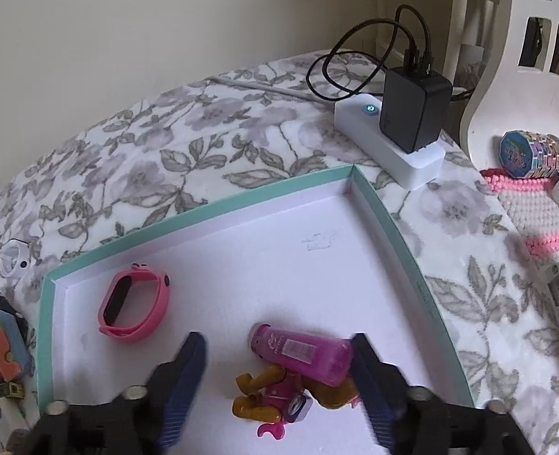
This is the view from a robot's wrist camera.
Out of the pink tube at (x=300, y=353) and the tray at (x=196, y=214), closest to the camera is the pink tube.
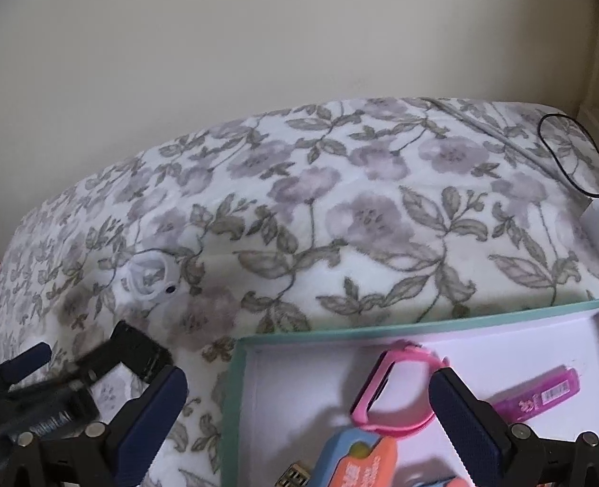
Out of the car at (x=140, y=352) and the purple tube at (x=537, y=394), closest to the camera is the purple tube.
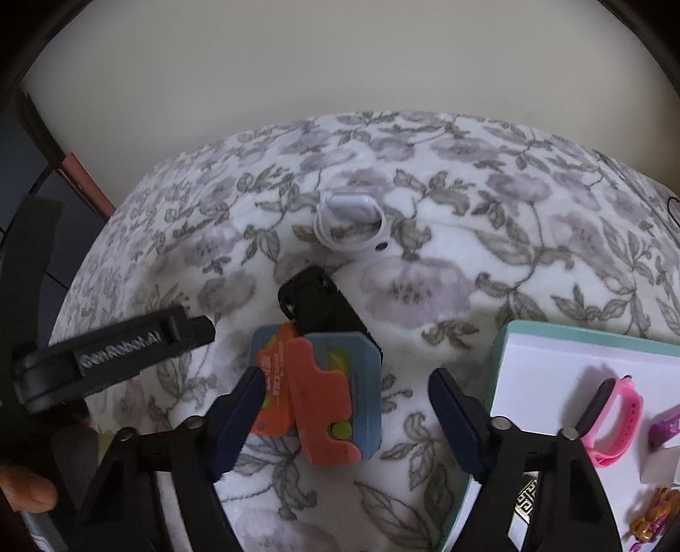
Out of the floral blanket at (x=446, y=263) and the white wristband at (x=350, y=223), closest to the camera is the floral blanket.
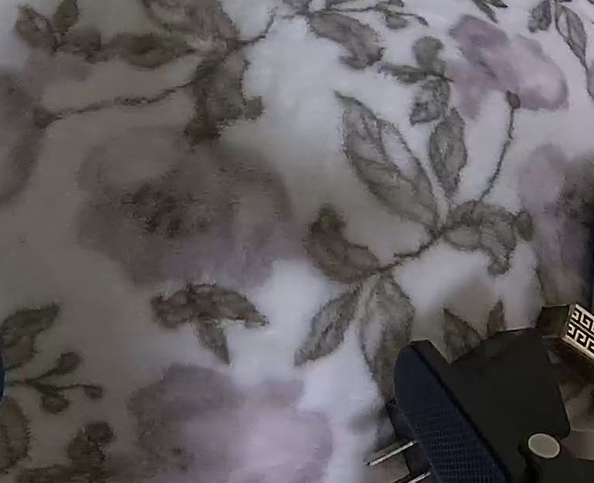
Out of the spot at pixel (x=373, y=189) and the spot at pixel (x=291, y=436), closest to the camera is the spot at pixel (x=291, y=436).
